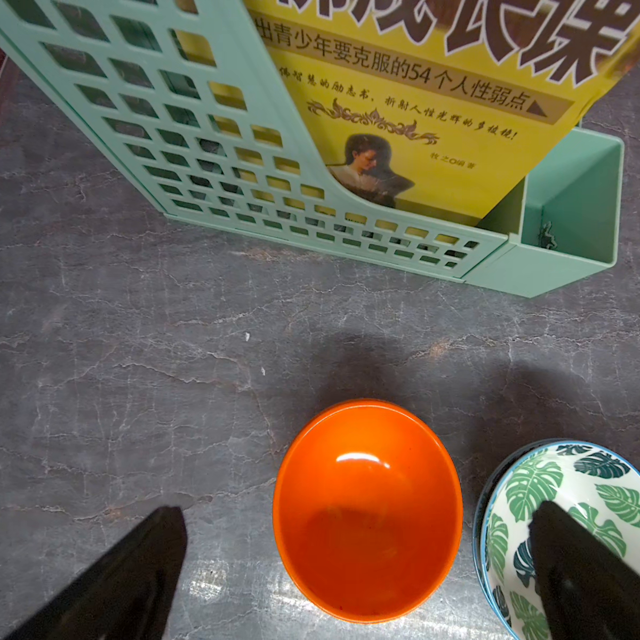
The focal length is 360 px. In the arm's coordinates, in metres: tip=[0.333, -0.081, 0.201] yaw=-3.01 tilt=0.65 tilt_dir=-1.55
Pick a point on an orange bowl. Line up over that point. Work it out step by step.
Orange bowl: pixel (368, 496)
Going straight down, the gripper lands at: (338, 440)
Error right in the picture ≈ 0.021 m
Error up in the picture ≈ -0.039 m
Picture right, in the arm's axes = (cos(yaw), sin(yaw)) = (cos(-3.01), sin(-3.01)) = (-0.991, -0.131)
Picture up, in the arm's axes = (-sin(yaw), cos(yaw)) = (0.131, -0.991)
Move = error right × picture right + error up × picture up = 0.021 × (-0.991, -0.131) + (-0.039) × (0.131, -0.991) = (-0.026, 0.036) m
Goal = tip + move = (0.333, -0.081) + (-0.026, 0.036) = (0.307, -0.045) m
Length of the move = √((-0.026)² + 0.036²) = 0.044 m
Lined up before the move (within 0.02 m)? 0.044 ≥ 0.02, so no
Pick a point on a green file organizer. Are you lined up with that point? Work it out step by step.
Green file organizer: pixel (218, 156)
Going straight down, the gripper lands at: (338, 440)
Error right in the picture ≈ -0.070 m
Error up in the picture ≈ 0.150 m
Picture right, in the arm's axes = (cos(yaw), sin(yaw)) = (cos(-3.01), sin(-3.01)) = (-0.991, -0.131)
Picture up, in the arm's axes = (-sin(yaw), cos(yaw)) = (0.131, -0.991)
Move = error right × picture right + error up × picture up = -0.070 × (-0.991, -0.131) + 0.150 × (0.131, -0.991) = (0.089, -0.139) m
Goal = tip + move = (0.333, -0.081) + (0.089, -0.139) = (0.422, -0.220) m
Length of the move = √(0.089² + (-0.139)²) = 0.165 m
Lined up (within 0.02 m)? 0.165 ≥ 0.02, so no
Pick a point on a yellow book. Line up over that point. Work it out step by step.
Yellow book: pixel (439, 92)
Going straight down, the gripper lands at: (338, 440)
Error right in the picture ≈ 0.036 m
Error up in the picture ≈ 0.144 m
Picture right, in the arm's axes = (cos(yaw), sin(yaw)) = (cos(-3.01), sin(-3.01)) = (-0.991, -0.131)
Picture up, in the arm's axes = (-sin(yaw), cos(yaw)) = (0.131, -0.991)
Move = error right × picture right + error up × picture up = 0.036 × (-0.991, -0.131) + 0.144 × (0.131, -0.991) = (-0.017, -0.147) m
Goal = tip + move = (0.333, -0.081) + (-0.017, -0.147) = (0.316, -0.228) m
Length of the move = √((-0.017)² + (-0.147)²) = 0.148 m
Lined up before the move (within 0.02 m)? 0.148 ≥ 0.02, so no
